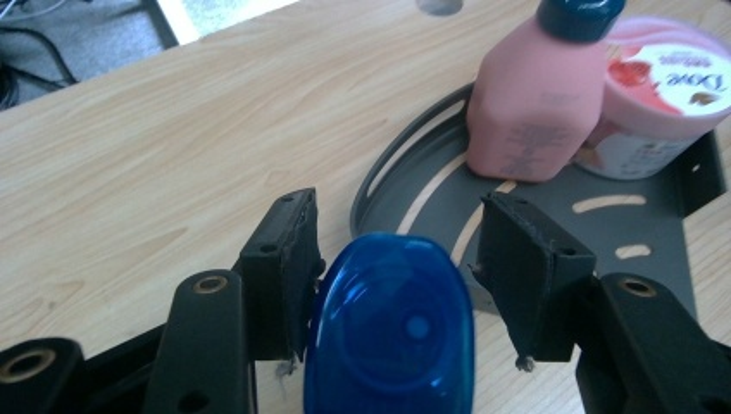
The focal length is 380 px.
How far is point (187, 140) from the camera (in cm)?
30.5
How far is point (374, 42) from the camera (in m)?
0.363
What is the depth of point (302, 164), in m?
0.292
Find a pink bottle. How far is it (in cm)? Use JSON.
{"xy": [533, 109], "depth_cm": 21.3}
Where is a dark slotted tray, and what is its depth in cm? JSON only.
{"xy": [418, 199], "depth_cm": 27.4}
